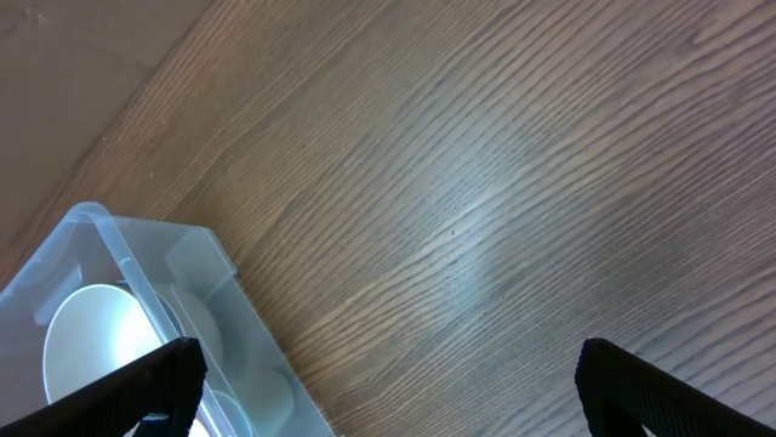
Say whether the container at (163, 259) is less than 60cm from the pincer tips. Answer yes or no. Yes
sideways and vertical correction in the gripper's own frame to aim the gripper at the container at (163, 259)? Left 21.1cm; down 11.8cm
